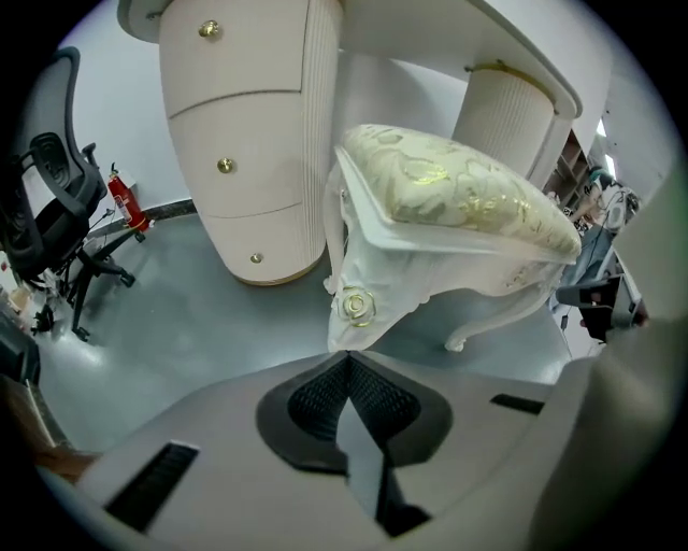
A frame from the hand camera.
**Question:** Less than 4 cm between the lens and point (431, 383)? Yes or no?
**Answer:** no

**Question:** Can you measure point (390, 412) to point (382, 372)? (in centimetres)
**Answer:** 2.2 cm

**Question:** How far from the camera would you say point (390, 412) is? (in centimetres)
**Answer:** 6.7 cm

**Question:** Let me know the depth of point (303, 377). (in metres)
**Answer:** 0.073 m

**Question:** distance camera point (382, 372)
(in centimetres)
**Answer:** 7.7 cm

